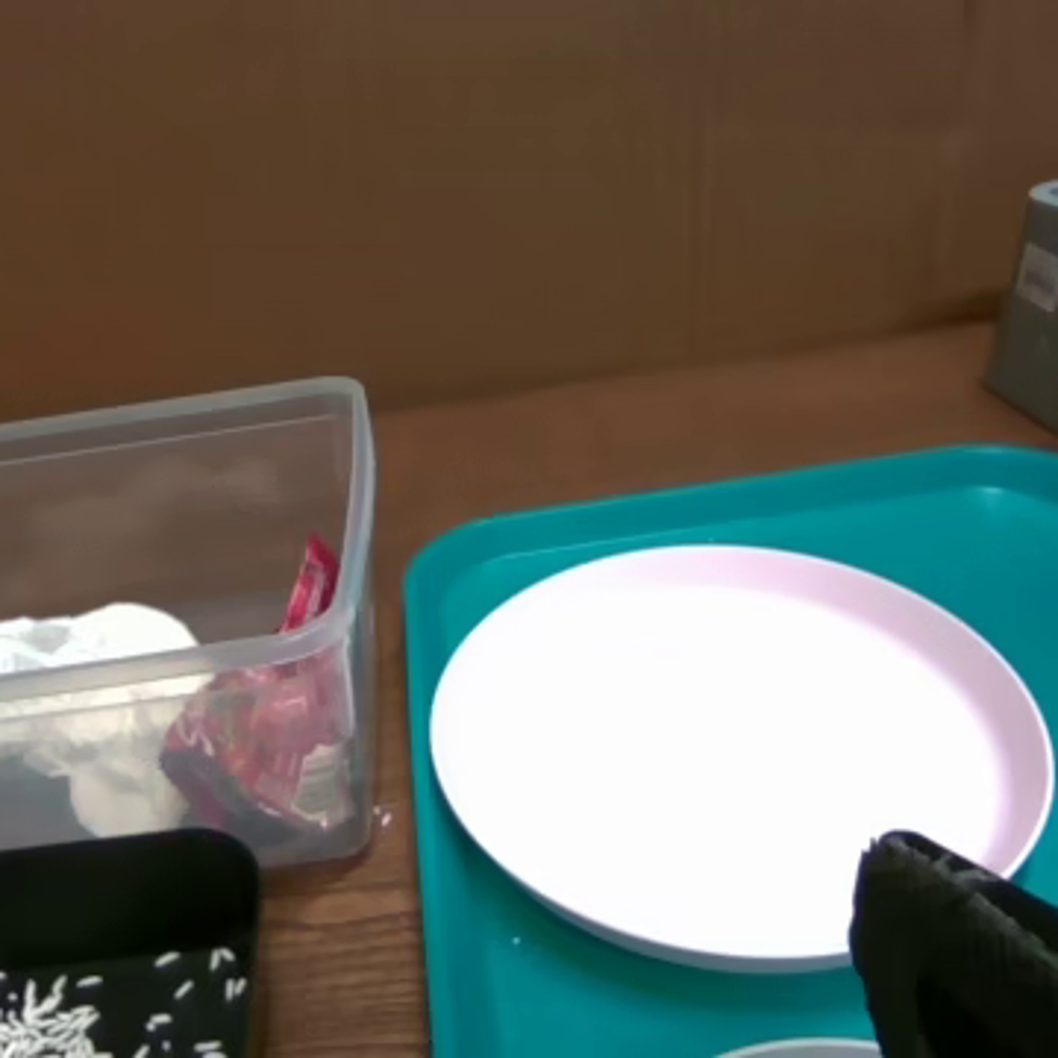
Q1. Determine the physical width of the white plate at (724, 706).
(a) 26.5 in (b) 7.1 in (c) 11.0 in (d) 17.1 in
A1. (b)

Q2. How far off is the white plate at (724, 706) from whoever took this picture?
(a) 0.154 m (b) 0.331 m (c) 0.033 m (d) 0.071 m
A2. (b)

